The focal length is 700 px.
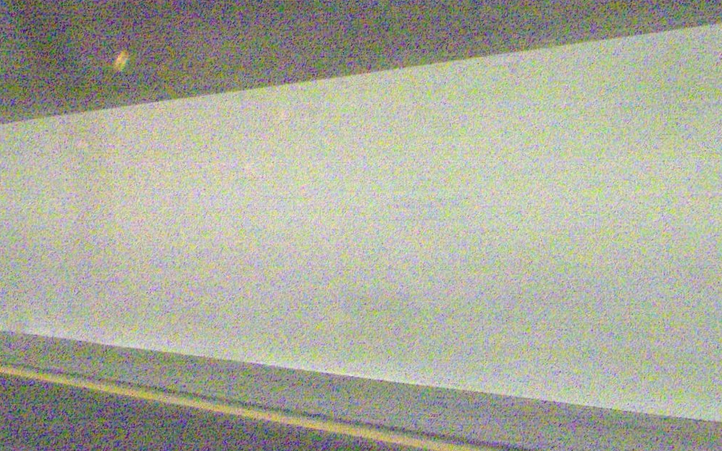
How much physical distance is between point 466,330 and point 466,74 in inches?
90.2

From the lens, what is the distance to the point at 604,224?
605 centimetres

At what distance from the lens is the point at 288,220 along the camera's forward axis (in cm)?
792

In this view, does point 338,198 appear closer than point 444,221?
No

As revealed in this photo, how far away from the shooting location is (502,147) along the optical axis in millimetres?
6470

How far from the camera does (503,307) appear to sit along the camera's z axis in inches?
254

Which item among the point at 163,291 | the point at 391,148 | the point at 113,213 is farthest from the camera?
the point at 113,213

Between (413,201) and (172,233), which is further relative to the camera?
(172,233)

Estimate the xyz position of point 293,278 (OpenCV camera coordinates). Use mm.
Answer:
(-741, 564, 7807)

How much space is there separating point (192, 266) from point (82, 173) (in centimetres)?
243

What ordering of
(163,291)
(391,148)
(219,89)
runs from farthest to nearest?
(163,291)
(219,89)
(391,148)

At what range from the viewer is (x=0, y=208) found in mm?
11003

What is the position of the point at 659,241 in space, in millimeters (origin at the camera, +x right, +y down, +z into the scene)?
(2475, 125, 5808)

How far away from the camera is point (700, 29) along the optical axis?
5424 millimetres

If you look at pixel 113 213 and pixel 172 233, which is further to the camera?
pixel 113 213

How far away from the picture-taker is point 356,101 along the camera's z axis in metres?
7.23

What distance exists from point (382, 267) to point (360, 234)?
415 millimetres

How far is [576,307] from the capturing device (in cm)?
609

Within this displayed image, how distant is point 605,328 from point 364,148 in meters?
2.93

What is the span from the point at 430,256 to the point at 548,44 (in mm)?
2218

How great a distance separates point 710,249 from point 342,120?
369 centimetres

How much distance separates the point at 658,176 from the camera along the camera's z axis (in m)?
5.82

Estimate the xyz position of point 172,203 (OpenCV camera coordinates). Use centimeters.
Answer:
(-238, -26, 894)
